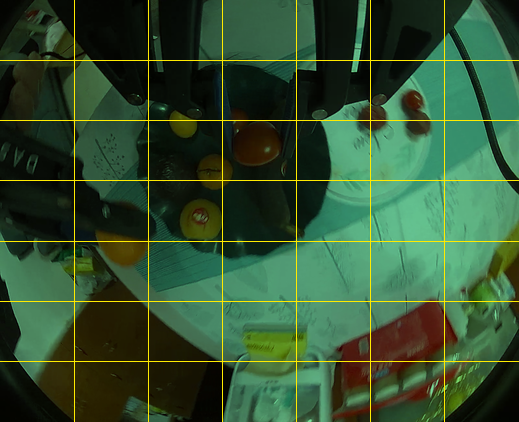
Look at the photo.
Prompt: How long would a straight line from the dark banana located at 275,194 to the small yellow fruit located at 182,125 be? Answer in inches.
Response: ~4.9 inches

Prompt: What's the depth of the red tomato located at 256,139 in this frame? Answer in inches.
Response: ~4.0 inches

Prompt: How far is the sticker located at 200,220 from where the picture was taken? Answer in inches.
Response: ~8.5 inches

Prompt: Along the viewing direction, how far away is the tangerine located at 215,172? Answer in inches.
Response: ~7.9 inches

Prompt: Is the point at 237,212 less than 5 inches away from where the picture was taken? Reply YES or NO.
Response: NO

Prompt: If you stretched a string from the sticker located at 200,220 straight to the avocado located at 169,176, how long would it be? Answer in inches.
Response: ~2.3 inches

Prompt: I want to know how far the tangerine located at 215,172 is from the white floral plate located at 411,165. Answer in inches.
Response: ~9.7 inches

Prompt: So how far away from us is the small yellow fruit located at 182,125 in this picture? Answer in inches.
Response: ~7.6 inches

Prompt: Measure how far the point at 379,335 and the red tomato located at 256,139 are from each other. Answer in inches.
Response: ~19.8 inches

